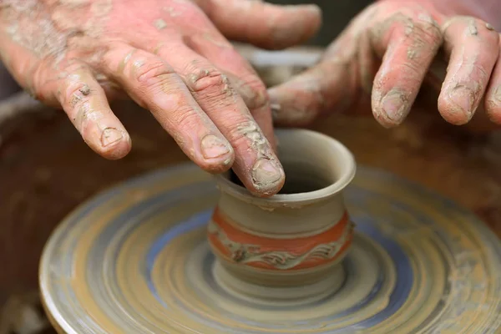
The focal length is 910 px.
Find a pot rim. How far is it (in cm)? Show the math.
Position in the image: (296, 197)
Edges: (221, 190), (355, 162)
Size in pixels = √((355 - 221)² + (190 - 162)²) = 137 px
Real size ≈ 6.2 cm
Depth = focal length × real size / size in pixels = 910 × 6.2 / 137 = 41.2 cm
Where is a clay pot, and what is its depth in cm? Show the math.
Position in the image: (286, 223)
Edges: (246, 295), (335, 141)
Size in pixels = √((335 - 246)² + (295 - 141)²) = 178 px
Real size ≈ 8.4 cm
Depth = focal length × real size / size in pixels = 910 × 8.4 / 178 = 42.9 cm
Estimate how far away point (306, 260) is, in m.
0.43
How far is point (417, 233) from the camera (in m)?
0.50
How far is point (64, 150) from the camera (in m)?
0.61
